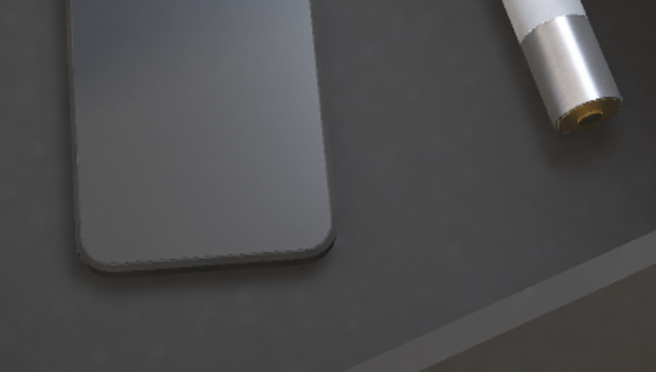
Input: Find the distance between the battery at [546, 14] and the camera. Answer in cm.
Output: 54.0 centimetres
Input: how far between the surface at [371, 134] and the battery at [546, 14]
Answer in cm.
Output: 6.1 centimetres
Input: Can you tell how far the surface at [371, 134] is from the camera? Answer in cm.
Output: 54.6 centimetres
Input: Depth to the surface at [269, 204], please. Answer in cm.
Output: 52.8 centimetres
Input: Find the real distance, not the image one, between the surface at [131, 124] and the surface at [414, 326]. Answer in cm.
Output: 9.9 centimetres
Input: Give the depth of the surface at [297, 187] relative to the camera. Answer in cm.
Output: 53.0 centimetres
